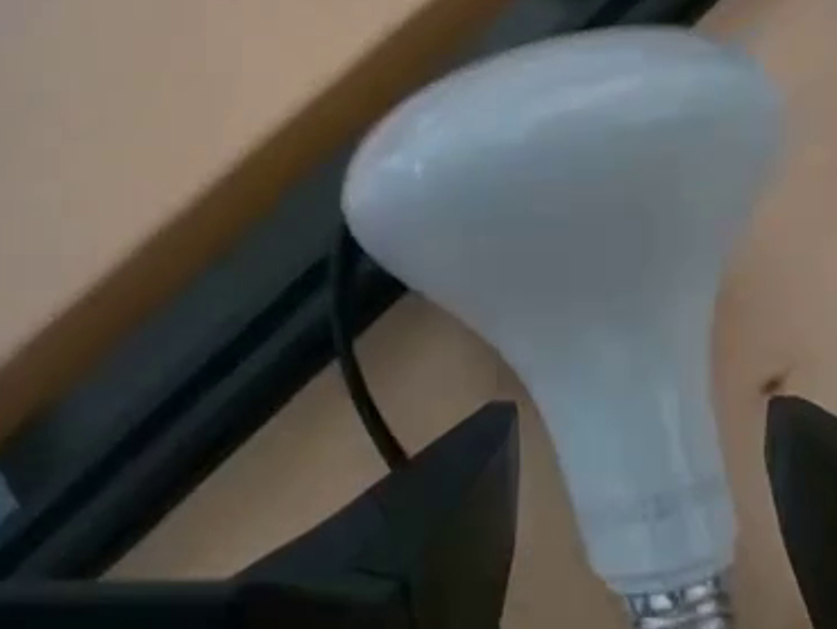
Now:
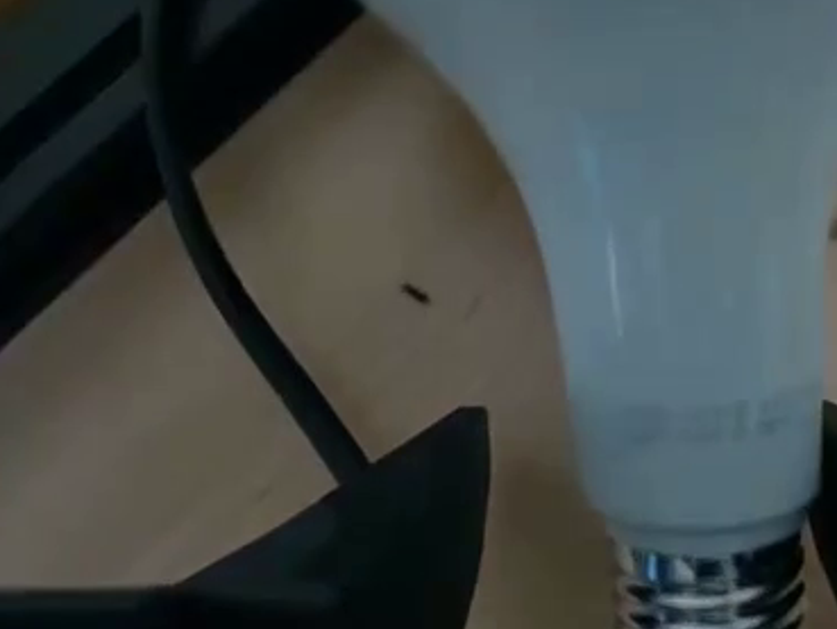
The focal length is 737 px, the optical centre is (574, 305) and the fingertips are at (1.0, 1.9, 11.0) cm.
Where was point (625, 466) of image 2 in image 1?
[609, 538]
